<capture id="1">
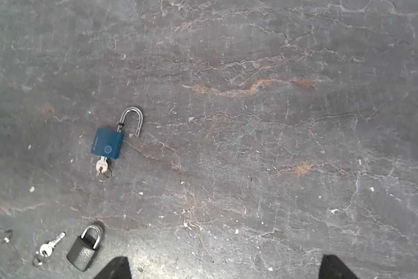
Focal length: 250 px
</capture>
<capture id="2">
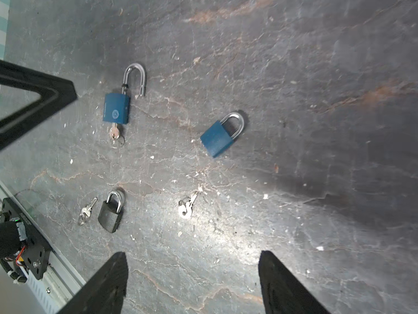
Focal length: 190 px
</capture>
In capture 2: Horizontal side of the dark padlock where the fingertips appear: right
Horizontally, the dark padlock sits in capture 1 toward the left.
